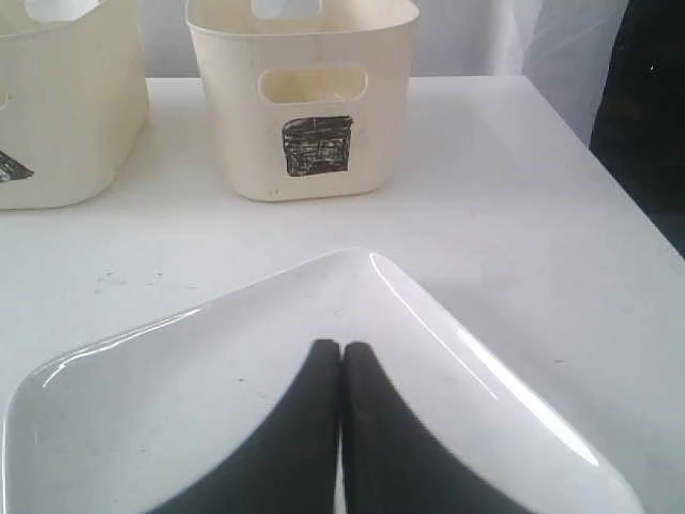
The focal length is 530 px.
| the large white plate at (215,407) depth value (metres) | 0.30 |
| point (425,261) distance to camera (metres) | 0.41 |
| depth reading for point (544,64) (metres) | 0.78 |
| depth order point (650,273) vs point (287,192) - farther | point (287,192) |
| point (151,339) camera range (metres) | 0.34 |
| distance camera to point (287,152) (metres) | 0.43 |
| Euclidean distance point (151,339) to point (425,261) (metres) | 0.20 |
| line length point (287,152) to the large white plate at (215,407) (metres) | 0.21 |
